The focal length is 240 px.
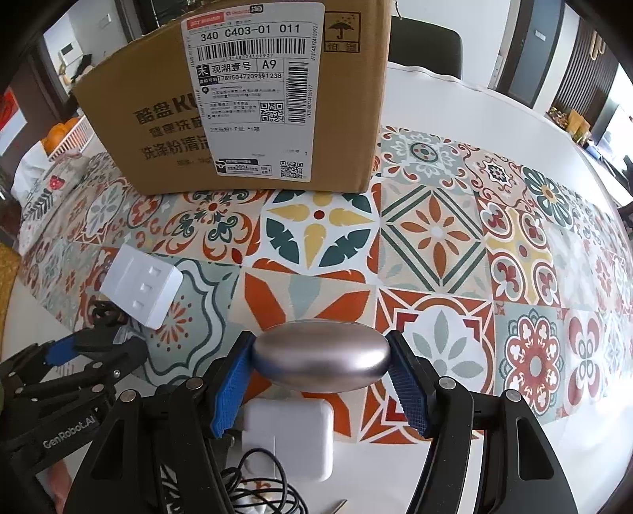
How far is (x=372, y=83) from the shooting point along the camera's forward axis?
9.6cm

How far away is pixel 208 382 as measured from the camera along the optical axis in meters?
0.07

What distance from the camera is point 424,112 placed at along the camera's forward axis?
249 millimetres

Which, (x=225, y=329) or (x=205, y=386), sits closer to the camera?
(x=205, y=386)

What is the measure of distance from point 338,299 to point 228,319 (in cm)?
7.3

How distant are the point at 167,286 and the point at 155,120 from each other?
0.391 ft

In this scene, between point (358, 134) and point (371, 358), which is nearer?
point (371, 358)

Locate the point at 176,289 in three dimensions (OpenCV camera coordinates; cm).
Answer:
(-10.4, 1.2, 15.5)

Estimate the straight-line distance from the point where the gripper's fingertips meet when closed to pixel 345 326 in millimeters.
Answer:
31

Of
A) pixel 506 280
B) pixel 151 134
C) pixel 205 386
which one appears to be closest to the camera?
pixel 205 386

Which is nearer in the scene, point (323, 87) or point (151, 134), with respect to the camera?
point (323, 87)

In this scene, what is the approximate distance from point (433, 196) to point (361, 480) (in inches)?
8.52

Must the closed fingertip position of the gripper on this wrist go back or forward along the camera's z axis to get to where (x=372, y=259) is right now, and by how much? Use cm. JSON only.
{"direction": "forward", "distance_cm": 3.3}

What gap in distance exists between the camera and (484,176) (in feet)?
0.65

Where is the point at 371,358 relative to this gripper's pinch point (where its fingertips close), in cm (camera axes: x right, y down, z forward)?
(2.0, -0.1, -3.5)

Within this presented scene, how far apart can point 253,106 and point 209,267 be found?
4.48 inches

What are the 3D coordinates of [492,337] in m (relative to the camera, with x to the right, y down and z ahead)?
(0.119, 0.045, 0.134)

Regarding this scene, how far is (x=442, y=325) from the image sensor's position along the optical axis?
141 millimetres

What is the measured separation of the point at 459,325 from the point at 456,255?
0.05m

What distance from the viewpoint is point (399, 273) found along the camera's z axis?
6.19 inches

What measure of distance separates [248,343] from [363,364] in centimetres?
5.2

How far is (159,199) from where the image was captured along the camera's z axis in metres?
0.20

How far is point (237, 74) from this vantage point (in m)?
0.09

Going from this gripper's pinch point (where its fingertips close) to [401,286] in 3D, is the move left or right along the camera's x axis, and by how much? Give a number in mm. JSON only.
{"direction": "right", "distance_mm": 52}

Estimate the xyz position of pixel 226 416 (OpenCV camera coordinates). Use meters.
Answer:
(-0.032, 0.049, 0.068)

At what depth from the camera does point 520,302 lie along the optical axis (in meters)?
0.14

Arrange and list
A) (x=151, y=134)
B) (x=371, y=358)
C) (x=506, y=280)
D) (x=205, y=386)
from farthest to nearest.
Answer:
(x=506, y=280), (x=151, y=134), (x=371, y=358), (x=205, y=386)
